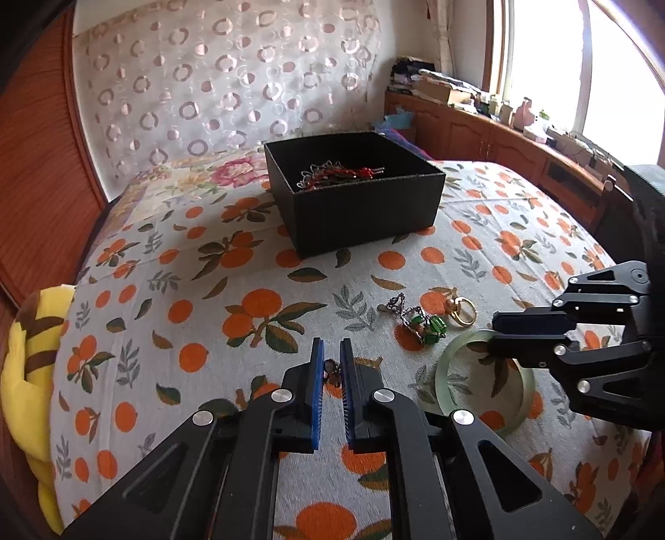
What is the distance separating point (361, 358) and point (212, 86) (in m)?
2.04

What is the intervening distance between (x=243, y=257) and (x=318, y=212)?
2.96 inches

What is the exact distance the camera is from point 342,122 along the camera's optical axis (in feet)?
6.04

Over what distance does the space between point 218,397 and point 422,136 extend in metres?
2.03

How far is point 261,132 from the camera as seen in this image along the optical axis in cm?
170.9

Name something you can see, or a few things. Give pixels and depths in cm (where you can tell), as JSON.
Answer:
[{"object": "cluttered wooden cabinet", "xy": [499, 137], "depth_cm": 102.8}, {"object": "red-and-silver necklace", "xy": [337, 175]}, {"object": "yellow plush toy", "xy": [29, 374]}, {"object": "black box", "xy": [366, 208], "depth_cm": 17.9}, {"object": "bangle", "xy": [442, 374]}]

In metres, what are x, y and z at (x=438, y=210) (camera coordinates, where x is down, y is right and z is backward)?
(-0.076, 0.112, -0.245)

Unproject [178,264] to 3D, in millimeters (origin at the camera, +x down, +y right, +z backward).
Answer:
(-16, -134, -195)

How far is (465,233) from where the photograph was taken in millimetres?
221

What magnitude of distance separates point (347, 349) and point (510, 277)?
6.62 inches

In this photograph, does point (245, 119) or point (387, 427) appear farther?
point (245, 119)

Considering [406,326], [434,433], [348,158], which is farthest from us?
[348,158]

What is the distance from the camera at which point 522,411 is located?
10.9cm

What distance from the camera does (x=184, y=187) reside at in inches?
34.70

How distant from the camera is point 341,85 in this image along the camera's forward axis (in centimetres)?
160.0

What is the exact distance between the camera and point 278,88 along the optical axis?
1.49m

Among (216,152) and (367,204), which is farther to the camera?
(216,152)

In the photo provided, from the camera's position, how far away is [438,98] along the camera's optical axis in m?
1.32
